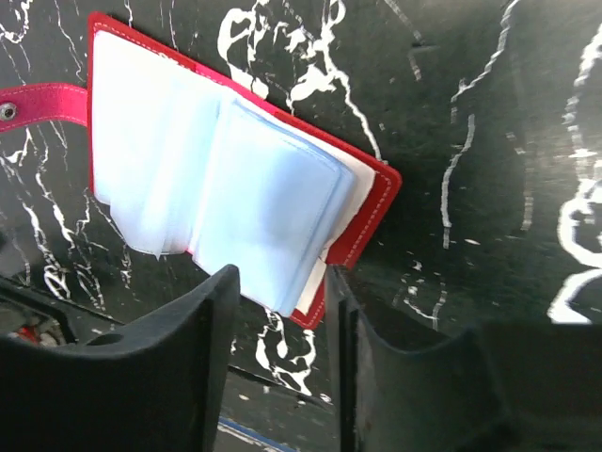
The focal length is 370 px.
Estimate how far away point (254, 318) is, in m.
0.225
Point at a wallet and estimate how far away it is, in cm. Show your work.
Pixel: (205, 171)
Endpoints: (38, 86), (356, 259)
Size in pixels = √((356 - 38)² + (259 - 86)²) = 362 px
Real size ≈ 17.8 cm
Depth = focal length · real size / size in pixels = 370 · 17.8 / 362 = 18.2 cm
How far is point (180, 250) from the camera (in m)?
0.207
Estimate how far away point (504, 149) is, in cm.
12.9
